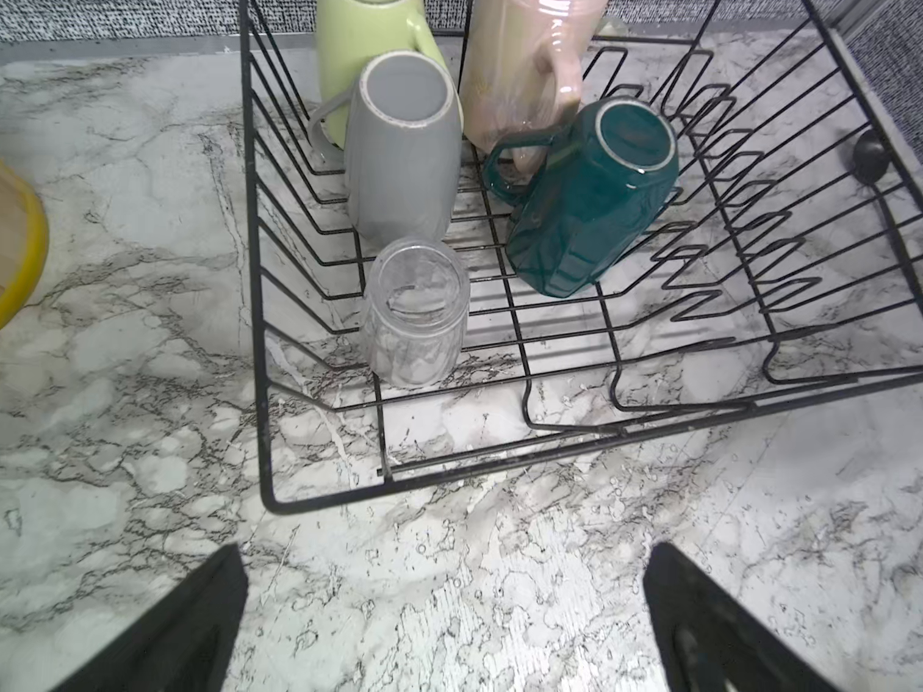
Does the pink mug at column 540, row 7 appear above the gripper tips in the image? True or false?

True.

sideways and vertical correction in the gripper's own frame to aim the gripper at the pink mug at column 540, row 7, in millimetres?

Aligning the claw with the pink mug at column 540, row 7 in gripper coordinates takes 61 millimetres to the right and 140 millimetres up.

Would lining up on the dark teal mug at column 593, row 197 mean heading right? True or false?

true

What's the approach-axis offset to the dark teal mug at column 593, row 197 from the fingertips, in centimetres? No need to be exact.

The approach-axis offset between the TCP and the dark teal mug at column 593, row 197 is 18 centimetres.

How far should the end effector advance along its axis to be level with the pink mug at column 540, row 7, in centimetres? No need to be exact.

The axial distance from the jaws to the pink mug at column 540, row 7 is 23 centimetres.

